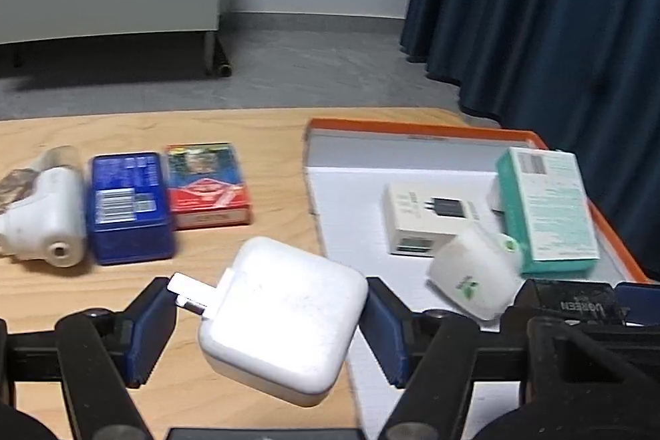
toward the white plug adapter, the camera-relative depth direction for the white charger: farther
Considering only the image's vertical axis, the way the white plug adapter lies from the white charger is up.
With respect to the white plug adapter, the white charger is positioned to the right in the frame.
